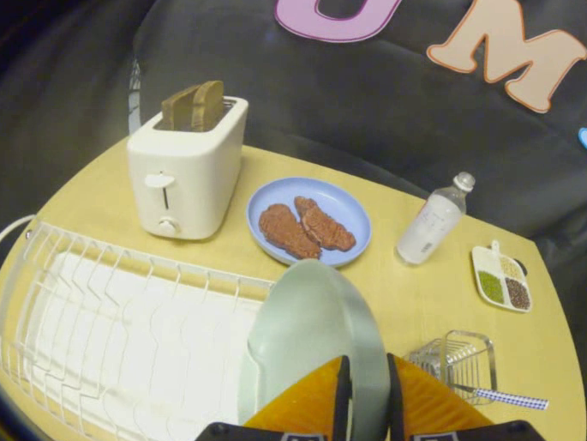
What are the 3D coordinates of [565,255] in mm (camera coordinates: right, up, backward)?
(847, -103, -574)

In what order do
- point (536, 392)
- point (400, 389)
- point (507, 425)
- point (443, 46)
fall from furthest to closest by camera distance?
point (443, 46) > point (536, 392) > point (400, 389) > point (507, 425)

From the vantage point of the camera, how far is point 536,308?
40.5 centimetres

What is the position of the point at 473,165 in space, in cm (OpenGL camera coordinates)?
(45.2, 18.1, -60.9)

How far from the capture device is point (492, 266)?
0.454 m

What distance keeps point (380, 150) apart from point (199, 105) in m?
0.487

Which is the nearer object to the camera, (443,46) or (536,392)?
(536,392)

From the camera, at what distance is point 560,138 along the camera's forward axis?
0.446 meters

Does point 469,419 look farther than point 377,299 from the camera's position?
No

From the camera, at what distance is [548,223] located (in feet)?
1.886

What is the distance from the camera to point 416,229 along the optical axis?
40.0 centimetres

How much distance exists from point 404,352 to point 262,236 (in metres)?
0.287

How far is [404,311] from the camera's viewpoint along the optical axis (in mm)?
371

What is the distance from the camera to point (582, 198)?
0.473 meters

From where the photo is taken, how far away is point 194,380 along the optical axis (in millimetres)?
259

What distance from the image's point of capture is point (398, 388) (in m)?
0.089

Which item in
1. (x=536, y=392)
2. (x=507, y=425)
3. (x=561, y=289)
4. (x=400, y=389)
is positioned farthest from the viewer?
(x=561, y=289)

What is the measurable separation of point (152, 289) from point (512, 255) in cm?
74.8

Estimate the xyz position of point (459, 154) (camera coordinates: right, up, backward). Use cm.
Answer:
(40.7, 20.7, -60.8)

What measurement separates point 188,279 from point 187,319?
0.065 metres

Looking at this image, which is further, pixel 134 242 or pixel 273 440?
pixel 134 242

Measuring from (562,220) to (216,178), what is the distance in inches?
35.12

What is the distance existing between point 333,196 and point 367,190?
110 mm
